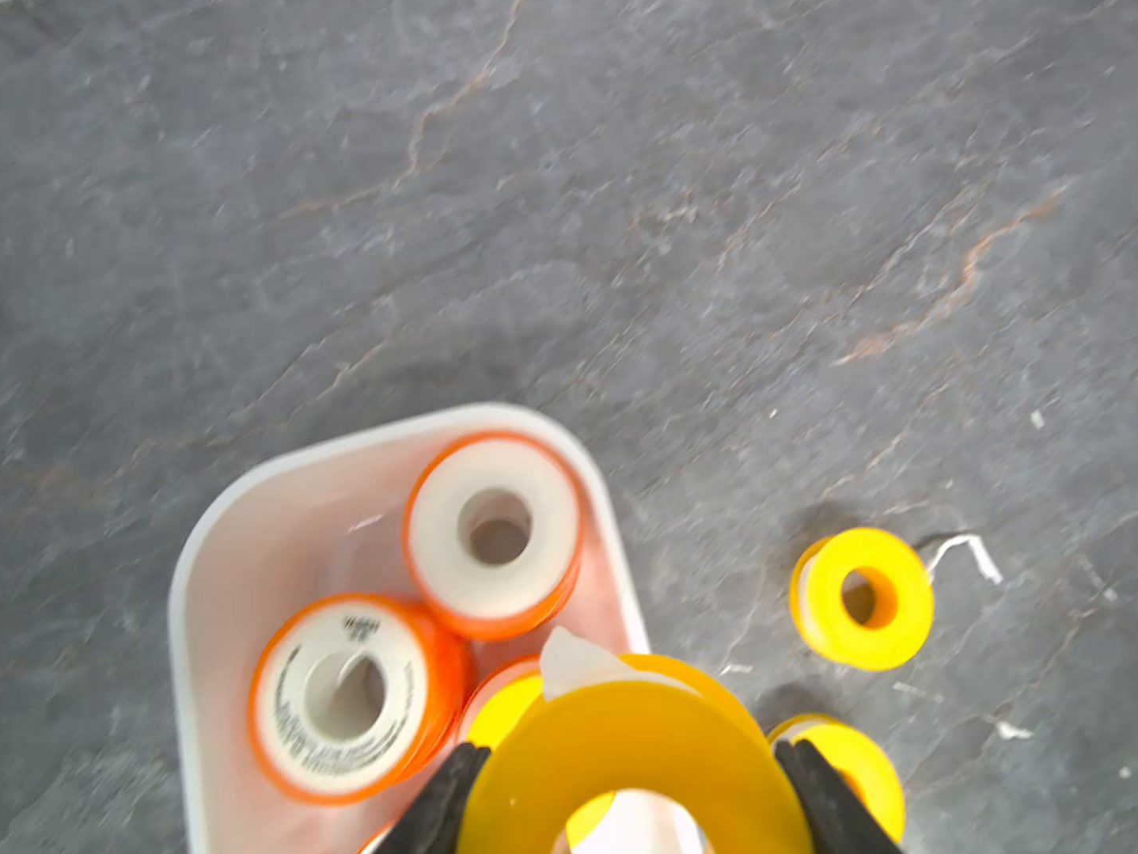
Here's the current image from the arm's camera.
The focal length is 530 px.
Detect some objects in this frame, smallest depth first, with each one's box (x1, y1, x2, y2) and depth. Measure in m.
- orange and white spool: [248, 595, 472, 805]; 0.206 m
- orange and white spool: [403, 432, 584, 641]; 0.228 m

